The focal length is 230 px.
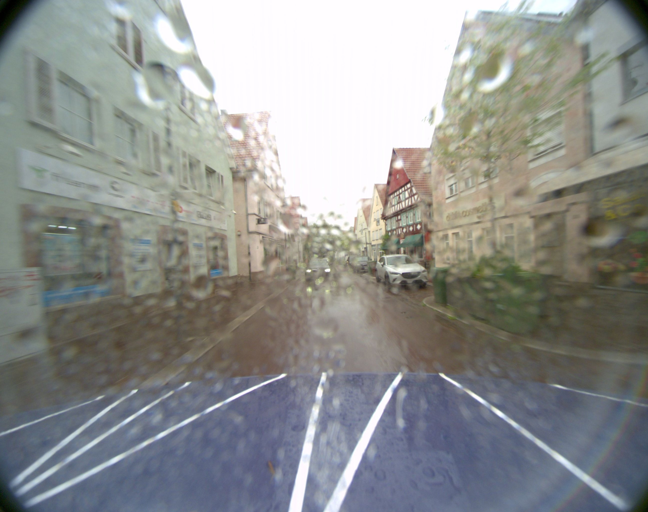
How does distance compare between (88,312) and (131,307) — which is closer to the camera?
(88,312)

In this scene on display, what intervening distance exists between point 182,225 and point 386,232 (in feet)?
80.0

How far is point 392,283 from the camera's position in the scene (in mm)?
9911

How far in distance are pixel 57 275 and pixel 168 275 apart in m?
2.92

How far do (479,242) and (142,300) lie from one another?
1413 cm

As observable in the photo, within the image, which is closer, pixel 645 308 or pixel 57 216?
pixel 57 216

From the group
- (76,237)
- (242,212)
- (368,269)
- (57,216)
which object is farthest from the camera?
(368,269)

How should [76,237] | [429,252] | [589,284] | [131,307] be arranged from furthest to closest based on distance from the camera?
1. [429,252]
2. [76,237]
3. [589,284]
4. [131,307]

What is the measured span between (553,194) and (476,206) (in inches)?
262

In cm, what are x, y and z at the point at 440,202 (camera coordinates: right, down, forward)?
(764, -374, 1510)

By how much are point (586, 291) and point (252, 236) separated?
15.5 m

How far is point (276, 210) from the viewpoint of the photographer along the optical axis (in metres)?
21.2

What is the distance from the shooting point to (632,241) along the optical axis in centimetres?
603

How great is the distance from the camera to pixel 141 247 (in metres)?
6.31

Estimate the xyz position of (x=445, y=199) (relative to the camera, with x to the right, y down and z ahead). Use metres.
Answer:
(7.67, -3.77, 14.46)

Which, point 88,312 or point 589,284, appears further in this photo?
point 589,284

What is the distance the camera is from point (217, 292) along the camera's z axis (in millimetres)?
9947

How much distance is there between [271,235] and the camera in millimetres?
19130

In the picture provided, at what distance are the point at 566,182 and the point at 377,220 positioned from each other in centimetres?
2916

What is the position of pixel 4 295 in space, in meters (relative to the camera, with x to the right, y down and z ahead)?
(-4.94, 0.56, 3.50)

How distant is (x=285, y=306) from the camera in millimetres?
7892

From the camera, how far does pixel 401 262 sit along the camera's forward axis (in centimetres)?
999

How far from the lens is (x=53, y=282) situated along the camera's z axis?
472 cm
